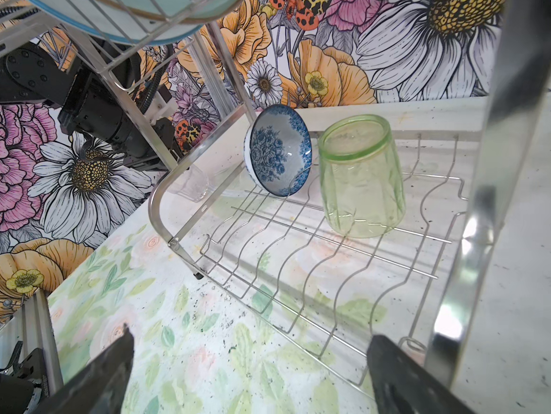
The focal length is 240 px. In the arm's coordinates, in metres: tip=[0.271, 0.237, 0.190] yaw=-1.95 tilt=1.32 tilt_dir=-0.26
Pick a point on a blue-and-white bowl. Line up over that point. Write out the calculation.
Blue-and-white bowl: pixel (280, 162)
Where the gripper would land: below the picture
Gap right in the picture ≈ 0.003 m
Gap up in the picture ≈ 0.300 m
Picture right, in the arm's axes = (cos(yaw), sin(yaw)) = (cos(-1.95), sin(-1.95)) = (-0.370, -0.929)
Picture up, in the arm's axes = (-sin(yaw), cos(yaw)) = (0.929, -0.370)
Move = gap right · picture right + gap up · picture up = 0.003 · (-0.370, -0.929) + 0.300 · (0.929, -0.370) = (0.278, -0.114) m
Goal = tip + move = (0.271, 0.237) + (0.278, -0.114) = (0.549, 0.123) m
Distance to move = √(0.278² + (-0.114)²) = 0.300 m
Lined up before moving (within 0.02 m)? 0.300 ≥ 0.02, so no
